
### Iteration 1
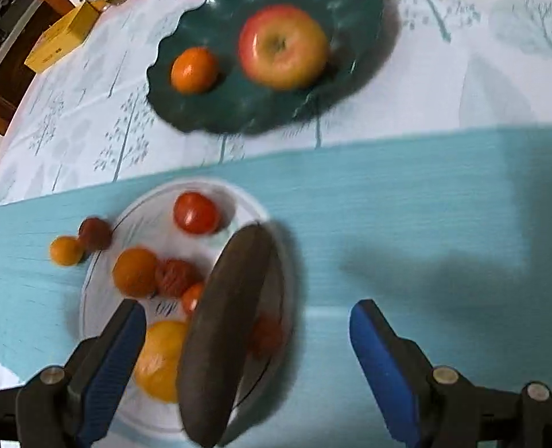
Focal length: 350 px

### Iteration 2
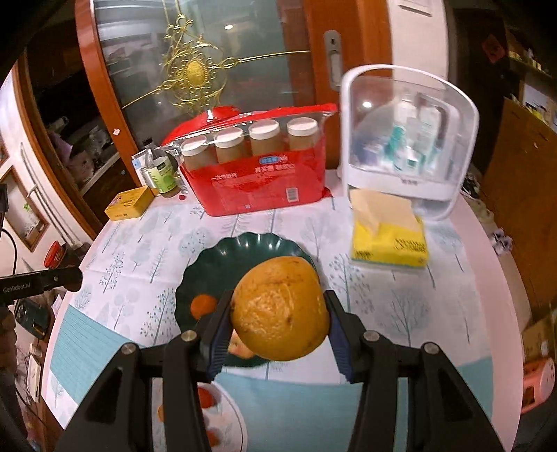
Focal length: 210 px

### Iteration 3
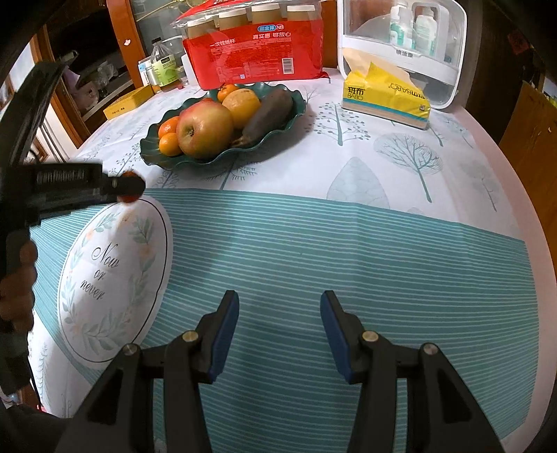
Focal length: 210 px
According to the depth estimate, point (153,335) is one hundred thirty-three millimetres from the camera.
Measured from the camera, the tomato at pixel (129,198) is one hundred fifty-seven millimetres away.
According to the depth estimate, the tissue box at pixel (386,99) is two hundred thirty millimetres from the camera.
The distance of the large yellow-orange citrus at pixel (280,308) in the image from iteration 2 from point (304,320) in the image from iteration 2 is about twelve millimetres.
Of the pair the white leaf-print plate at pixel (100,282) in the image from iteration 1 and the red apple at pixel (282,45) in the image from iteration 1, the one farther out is the white leaf-print plate.
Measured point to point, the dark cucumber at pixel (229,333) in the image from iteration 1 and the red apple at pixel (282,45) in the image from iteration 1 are one hundred eighty-seven millimetres apart.
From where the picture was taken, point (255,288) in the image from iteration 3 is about one hundred forty-eight millimetres away.
